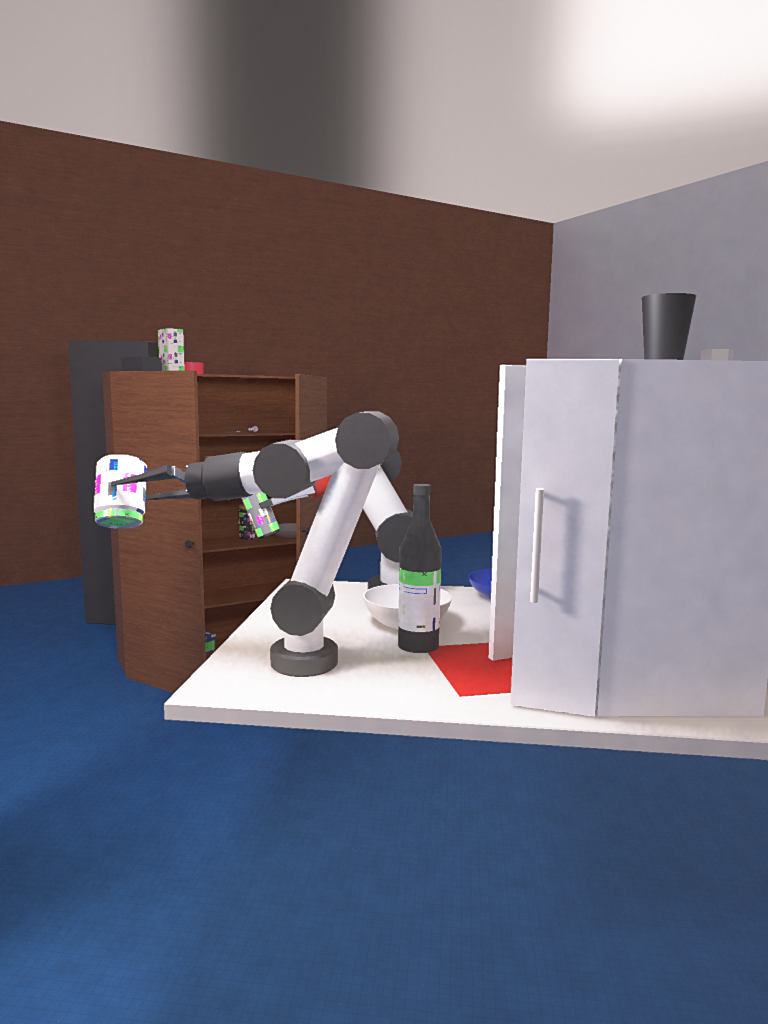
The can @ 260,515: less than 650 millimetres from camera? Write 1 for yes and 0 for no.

0

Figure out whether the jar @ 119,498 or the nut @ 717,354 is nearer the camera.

The nut

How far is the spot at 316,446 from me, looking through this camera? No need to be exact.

Approx. 1083 millimetres

